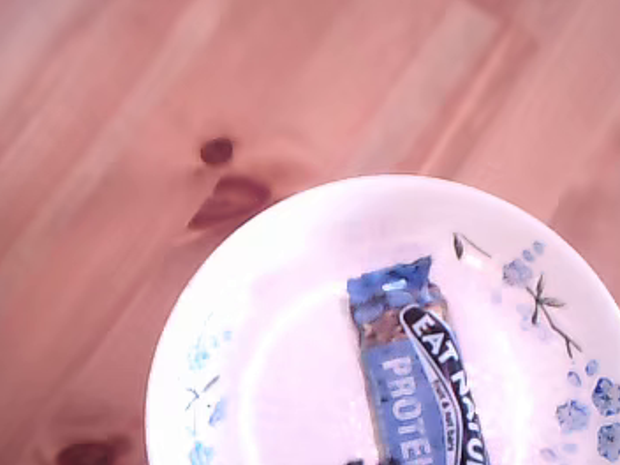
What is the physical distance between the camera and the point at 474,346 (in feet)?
1.11

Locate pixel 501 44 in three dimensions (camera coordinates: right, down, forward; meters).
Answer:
(0.094, -0.092, 0.400)

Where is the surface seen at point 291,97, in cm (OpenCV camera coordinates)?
(-0.9, -6.4, 39.3)

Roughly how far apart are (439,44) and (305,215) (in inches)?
4.87

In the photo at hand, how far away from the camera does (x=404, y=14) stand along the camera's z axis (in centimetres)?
40.7

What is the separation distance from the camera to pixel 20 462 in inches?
13.31

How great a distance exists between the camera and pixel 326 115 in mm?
390

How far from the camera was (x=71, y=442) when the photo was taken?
1.115 feet

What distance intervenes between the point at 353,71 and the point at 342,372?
5.93 inches

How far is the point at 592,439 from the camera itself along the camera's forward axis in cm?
31.4

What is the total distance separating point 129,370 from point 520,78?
0.23 meters

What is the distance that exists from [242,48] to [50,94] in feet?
0.31

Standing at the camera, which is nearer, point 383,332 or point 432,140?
point 383,332

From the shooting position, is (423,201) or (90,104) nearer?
(423,201)

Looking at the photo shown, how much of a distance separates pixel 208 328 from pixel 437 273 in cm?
10.2

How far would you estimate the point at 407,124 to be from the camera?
387mm

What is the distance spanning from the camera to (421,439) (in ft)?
1.01

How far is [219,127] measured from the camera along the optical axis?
0.39 metres

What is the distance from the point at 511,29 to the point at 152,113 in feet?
0.59

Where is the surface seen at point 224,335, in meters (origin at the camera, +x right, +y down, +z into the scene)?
(-0.036, 0.043, 0.335)

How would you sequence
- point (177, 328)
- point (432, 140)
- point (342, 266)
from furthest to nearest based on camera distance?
point (432, 140) → point (342, 266) → point (177, 328)

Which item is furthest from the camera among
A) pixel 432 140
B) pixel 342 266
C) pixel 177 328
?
pixel 432 140

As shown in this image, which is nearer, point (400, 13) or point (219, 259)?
point (219, 259)
